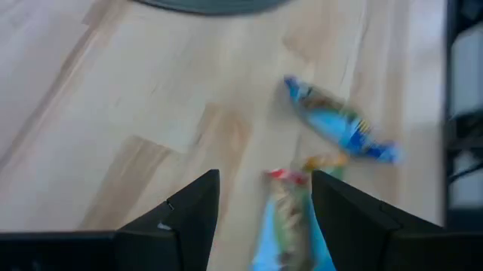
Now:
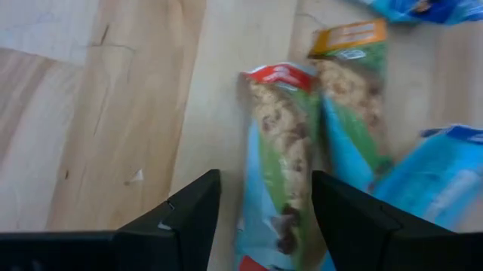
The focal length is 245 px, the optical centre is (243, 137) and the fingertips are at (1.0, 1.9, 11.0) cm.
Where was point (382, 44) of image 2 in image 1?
[343, 166]
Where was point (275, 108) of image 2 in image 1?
[285, 195]
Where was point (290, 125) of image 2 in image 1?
[291, 205]
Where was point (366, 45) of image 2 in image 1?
[334, 166]
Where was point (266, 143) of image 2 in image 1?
[277, 214]
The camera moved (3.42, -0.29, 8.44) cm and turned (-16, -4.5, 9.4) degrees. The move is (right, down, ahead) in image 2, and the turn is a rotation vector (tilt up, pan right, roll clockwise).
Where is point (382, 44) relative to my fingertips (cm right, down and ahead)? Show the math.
Same point in image 1: (343, 166)
Lens distortion: small
With the camera's turn undone = (343, 166) rotated by (16, 4.5, -9.4) degrees = (366, 78)
Disparity in y = 78 - 44 = 34 px
Pixels from centre = 78 - 137 = -59 px
Depth = (focal length * move down - pixels from centre * move ahead) / disparity = (245 * (-0.29) - (-59) * 8.44) / 34 = (-71.05 - (-497.96)) / 34 = 426.91 / 34 = 12.6 cm
Right of the camera = (x - centre x) * depth / focal length = (382 - 243) * 12.6 / 245 = 7.1 cm
Down from the camera = (y - centre y) * depth / focal length = (44 - 137) * 12.6 / 245 = -4.8 cm
From the fingertips = (right, down, depth) - fingertips = (7.1, -4.8, 12.6) - (1.0, 1.9, 11.0) = (6.1, -6.7, 1.6) cm
Is that point where the fingertips would close? no
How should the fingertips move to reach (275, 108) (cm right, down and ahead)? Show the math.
Same point in image 1: (285, 195)
Lens distortion: small
With the camera's turn undone = (285, 195) rotated by (16, 4.5, -9.4) degrees = (307, 117)
Disparity in x = 307 - 275 = 32 px
Pixels from centre = 307 - 243 = 64 px
Depth = (focal length * move right - pixels from centre * move ahead) / disparity = (245 * 3.42 - 64 * 8.44) / 32 = (837.9 - 540.16) / 32 = 297.74 / 32 = 9.3 cm
Right of the camera = (x - centre x) * depth / focal length = (275 - 243) * 9.3 / 245 = 1.2 cm
Down from the camera = (y - centre y) * depth / focal length = (108 - 137) * 9.3 / 245 = -1.1 cm
From the fingertips = (right, down, depth) - fingertips = (1.2, -1.1, 9.3) - (1.0, 1.9, 11.0) = (0.2, -3.0, -1.7) cm
Is that point where the fingertips would close? no
